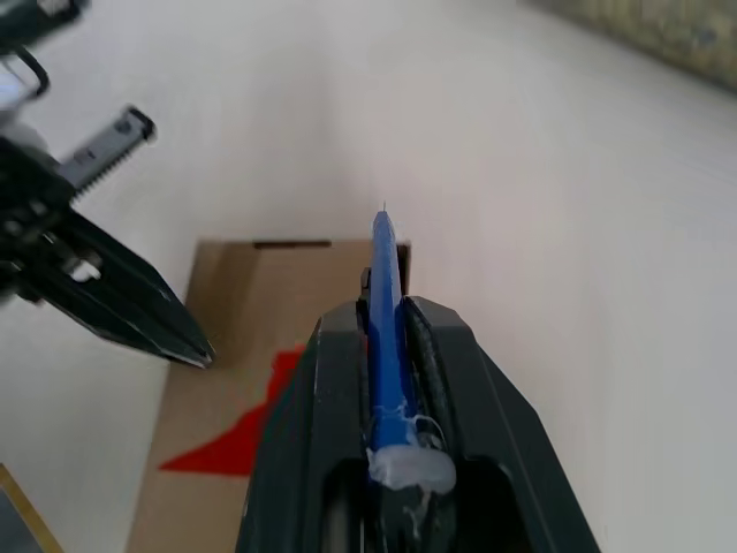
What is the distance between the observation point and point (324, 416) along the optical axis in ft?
0.20

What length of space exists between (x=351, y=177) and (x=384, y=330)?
0.675 feet

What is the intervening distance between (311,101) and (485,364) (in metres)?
0.27

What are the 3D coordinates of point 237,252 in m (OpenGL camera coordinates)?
(-0.051, 0.009, -0.187)

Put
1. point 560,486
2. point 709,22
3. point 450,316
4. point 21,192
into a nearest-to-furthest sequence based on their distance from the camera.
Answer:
1. point 560,486
2. point 450,316
3. point 21,192
4. point 709,22

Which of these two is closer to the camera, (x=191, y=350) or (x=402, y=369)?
(x=402, y=369)

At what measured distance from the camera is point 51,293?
157 mm

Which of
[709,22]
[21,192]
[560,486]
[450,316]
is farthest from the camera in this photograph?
[709,22]

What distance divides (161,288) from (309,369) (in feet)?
0.38

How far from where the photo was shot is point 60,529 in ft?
0.72

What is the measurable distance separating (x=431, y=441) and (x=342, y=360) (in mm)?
18

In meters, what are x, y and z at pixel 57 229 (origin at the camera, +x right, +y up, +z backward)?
(-0.107, 0.016, -0.158)

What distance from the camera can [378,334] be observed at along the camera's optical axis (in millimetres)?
78

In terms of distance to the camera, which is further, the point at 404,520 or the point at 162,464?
the point at 162,464

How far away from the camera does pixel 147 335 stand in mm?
159

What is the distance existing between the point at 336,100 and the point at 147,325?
0.20 meters

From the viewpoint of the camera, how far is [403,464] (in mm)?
59

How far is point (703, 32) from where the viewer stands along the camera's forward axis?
0.813 ft

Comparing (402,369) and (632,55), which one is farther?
(632,55)

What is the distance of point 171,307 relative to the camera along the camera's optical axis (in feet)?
0.54

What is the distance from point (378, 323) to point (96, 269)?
144mm

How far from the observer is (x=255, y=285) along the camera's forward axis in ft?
0.59

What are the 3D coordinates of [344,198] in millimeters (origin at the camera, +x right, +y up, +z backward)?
(-9, 45, -268)
